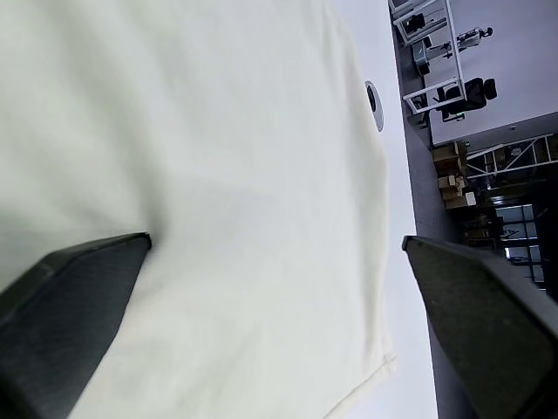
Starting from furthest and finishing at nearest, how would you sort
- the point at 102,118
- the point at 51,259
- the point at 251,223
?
the point at 251,223, the point at 102,118, the point at 51,259

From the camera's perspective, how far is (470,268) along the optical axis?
0.206 feet

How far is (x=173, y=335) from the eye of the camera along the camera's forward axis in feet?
0.330

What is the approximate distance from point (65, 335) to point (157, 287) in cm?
3.7

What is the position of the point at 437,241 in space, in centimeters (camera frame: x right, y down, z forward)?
(4.9, 0.6, 8.1)

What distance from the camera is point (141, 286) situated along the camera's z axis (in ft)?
0.306

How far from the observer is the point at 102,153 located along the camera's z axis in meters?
0.087

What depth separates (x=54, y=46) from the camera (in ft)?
0.259

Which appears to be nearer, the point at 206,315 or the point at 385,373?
the point at 206,315

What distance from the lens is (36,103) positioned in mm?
76

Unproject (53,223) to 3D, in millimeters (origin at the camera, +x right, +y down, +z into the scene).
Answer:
(-67, 0, 79)

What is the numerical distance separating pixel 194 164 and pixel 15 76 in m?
0.056

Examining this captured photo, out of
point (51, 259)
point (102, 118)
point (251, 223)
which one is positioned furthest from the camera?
point (251, 223)

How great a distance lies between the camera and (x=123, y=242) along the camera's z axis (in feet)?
0.252

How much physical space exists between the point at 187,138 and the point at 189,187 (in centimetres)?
2.0

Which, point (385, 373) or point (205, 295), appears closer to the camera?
point (205, 295)

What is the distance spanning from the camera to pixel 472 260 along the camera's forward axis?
0.062 meters

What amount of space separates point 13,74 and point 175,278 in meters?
0.078

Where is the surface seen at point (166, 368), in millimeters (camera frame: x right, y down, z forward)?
(-41, 53, 97)

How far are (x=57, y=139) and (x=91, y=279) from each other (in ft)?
0.149

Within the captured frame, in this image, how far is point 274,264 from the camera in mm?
145

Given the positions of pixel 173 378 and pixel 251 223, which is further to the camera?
pixel 251 223

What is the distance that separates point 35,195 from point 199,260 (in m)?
0.055
